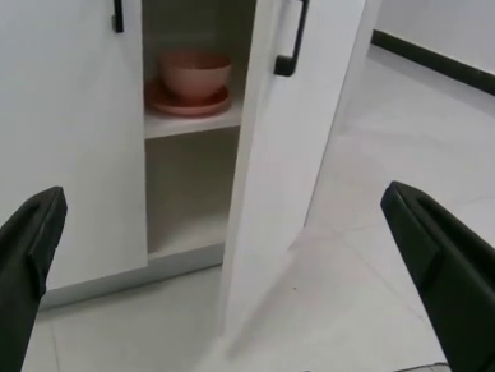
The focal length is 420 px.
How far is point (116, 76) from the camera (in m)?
0.617
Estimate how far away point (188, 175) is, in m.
1.074
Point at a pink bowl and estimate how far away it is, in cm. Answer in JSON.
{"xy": [197, 78], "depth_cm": 74.6}
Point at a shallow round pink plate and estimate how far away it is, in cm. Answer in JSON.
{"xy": [163, 101], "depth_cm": 76.3}
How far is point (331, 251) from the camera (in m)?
1.100
